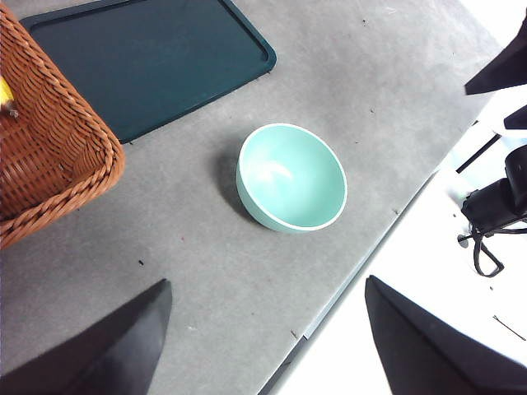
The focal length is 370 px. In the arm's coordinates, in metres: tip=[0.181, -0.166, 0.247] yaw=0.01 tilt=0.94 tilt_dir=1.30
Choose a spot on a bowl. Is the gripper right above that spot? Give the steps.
Bowl: at (291, 184)
Going straight down, the gripper lands at: (175, 367)
Gap right in the image ≈ 0.108 m
Gap up in the image ≈ 0.194 m
Image right, in the arm's axes = (cos(yaw), sin(yaw)) = (cos(0.01), sin(0.01)) = (1.000, 0.010)
Image up, in the arm's axes = (-sin(yaw), cos(yaw)) = (-0.010, 1.000)
Move = gap right * image right + gap up * image up = 0.108 * (1.000, 0.010) + 0.194 * (-0.010, 1.000) = (0.106, 0.195) m
Target = tip + move = (0.181, -0.166) + (0.106, 0.195) = (0.287, 0.029) m
Distance to move = sqrt(0.106^2 + 0.195^2) = 0.222 m
Lined up (within 0.02 m)? 0.222 >= 0.02, so no
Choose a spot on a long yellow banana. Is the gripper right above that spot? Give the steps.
Long yellow banana: at (8, 104)
Going straight down, the gripper lands at: (175, 367)
Gap right in the image ≈ -0.160 m
Gap up in the image ≈ 0.180 m
Image right, in the arm's axes = (cos(yaw), sin(yaw)) = (cos(0.01), sin(0.01)) = (1.000, 0.010)
Image up, in the arm's axes = (-sin(yaw), cos(yaw)) = (-0.010, 1.000)
Move = gap right * image right + gap up * image up = -0.160 * (1.000, 0.010) + 0.180 * (-0.010, 1.000) = (-0.162, 0.178) m
Target = tip + move = (0.181, -0.166) + (-0.162, 0.178) = (0.019, 0.012) m
Distance to move = sqrt((-0.162)^2 + 0.178^2) = 0.241 m
Lined up (within 0.02 m)? 0.241 >= 0.02, so no
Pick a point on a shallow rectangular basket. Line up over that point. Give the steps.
Shallow rectangular basket: at (61, 156)
Going straight down, the gripper lands at: (175, 367)
Gap right in the image ≈ -0.120 m
Gap up in the image ≈ 0.160 m
Image right, in the arm's axes = (cos(yaw), sin(yaw)) = (cos(0.01), sin(0.01)) = (1.000, 0.010)
Image up, in the arm's axes = (-sin(yaw), cos(yaw)) = (-0.010, 1.000)
Move = gap right * image right + gap up * image up = -0.120 * (1.000, 0.010) + 0.160 * (-0.010, 1.000) = (-0.122, 0.159) m
Target = tip + move = (0.181, -0.166) + (-0.122, 0.159) = (0.059, -0.007) m
Distance to move = sqrt((-0.122)^2 + 0.159^2) = 0.200 m
Lined up already (within 0.02 m)? 0.200 >= 0.02, so no
